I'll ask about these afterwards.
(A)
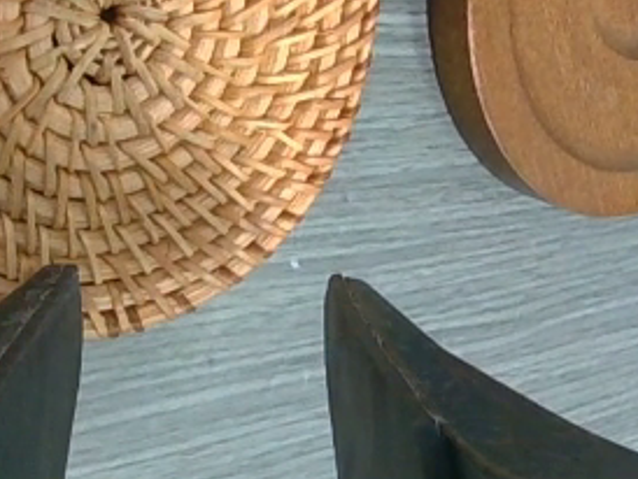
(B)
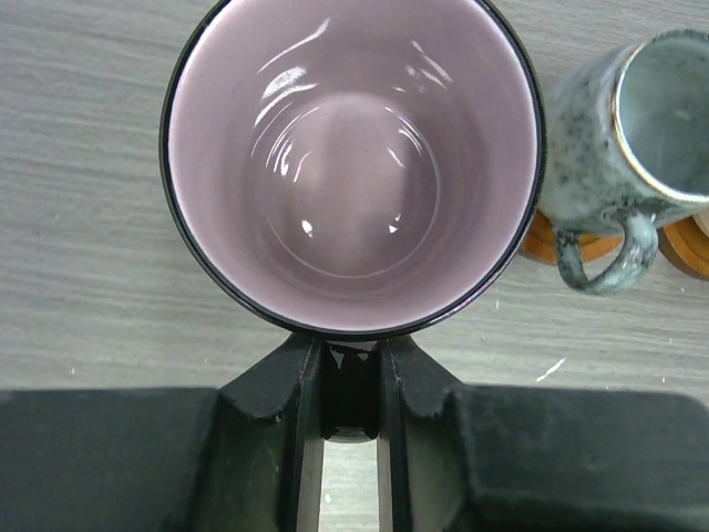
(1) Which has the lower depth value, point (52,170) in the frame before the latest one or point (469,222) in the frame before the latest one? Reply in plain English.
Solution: Should be point (52,170) in the frame before the latest one.
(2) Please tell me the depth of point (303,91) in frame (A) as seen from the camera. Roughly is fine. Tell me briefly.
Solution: Somewhere near 6in.
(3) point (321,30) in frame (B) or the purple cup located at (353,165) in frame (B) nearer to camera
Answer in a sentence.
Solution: The closer one is point (321,30) in frame (B).
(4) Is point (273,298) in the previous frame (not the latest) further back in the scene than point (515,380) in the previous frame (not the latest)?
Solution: No.
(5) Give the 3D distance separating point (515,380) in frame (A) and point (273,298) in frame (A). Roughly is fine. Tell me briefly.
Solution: About 3in.
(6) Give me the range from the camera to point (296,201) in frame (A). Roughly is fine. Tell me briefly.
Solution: About 7in.
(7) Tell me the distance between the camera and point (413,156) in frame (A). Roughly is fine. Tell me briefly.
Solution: Close to 7in.
